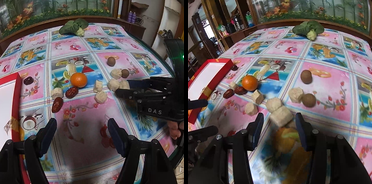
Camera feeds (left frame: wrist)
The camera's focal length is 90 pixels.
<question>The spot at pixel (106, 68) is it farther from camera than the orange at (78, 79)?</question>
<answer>Yes</answer>
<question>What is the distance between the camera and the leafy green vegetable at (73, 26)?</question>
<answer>~32.8 cm</answer>
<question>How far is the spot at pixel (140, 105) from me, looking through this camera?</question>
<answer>~11.7 cm</answer>
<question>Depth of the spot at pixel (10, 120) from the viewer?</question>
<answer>~10.2 cm</answer>
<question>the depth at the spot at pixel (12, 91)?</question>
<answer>~16.5 cm</answer>
